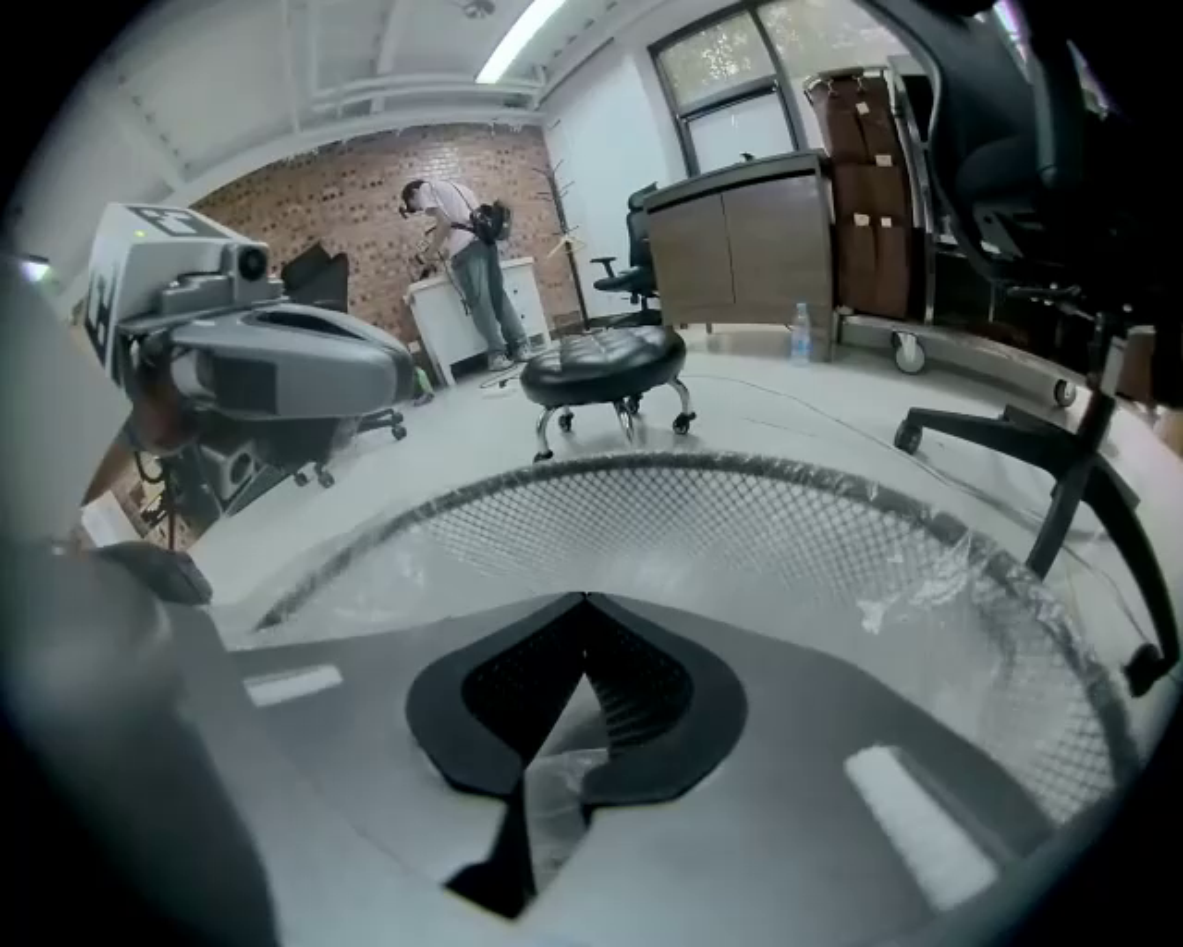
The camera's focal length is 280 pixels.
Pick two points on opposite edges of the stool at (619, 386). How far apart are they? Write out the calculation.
True size ≈ 24.3 cm
Edge pixels: (535, 402), (675, 376)
Apparent size = sqrt((675 - 535)^2 + (402 - 376)^2) = 142 px
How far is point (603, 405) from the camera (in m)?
0.87
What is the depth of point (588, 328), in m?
2.77
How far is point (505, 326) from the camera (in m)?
1.94
